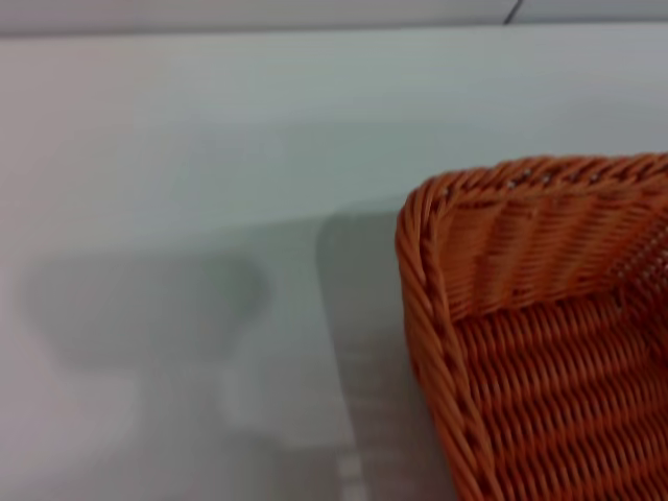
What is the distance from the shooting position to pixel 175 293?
1.095 feet

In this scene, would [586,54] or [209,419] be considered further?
[586,54]

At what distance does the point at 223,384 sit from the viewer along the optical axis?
31.9 centimetres

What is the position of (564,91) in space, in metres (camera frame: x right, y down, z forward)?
(0.179, -0.122, 0.484)

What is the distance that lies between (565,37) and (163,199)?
35.3cm

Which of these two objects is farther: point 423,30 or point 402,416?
point 423,30

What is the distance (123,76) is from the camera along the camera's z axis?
0.39 metres

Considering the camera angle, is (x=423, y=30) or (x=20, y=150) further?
(x=423, y=30)

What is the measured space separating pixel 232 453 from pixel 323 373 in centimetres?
6.1

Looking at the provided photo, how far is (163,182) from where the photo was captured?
0.36 m

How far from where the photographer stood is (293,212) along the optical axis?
37.4 centimetres

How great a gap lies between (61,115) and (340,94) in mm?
174

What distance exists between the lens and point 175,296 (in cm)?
33.3

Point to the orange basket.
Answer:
(522,313)

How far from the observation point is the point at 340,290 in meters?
0.36

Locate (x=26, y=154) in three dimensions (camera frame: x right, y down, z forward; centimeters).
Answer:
(-16.3, -5.3, 34.8)

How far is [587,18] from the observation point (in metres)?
0.53

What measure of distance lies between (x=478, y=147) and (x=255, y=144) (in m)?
0.15
